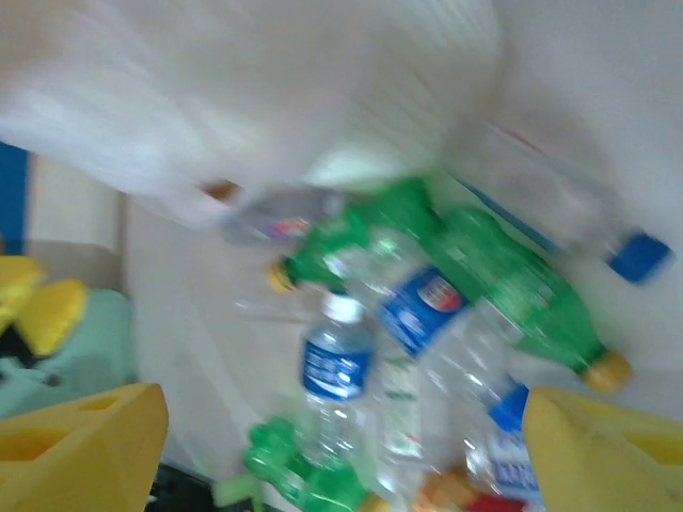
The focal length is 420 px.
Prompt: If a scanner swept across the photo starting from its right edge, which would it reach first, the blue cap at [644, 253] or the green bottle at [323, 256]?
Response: the blue cap

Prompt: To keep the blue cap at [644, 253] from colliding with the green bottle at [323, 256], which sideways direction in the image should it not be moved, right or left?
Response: left

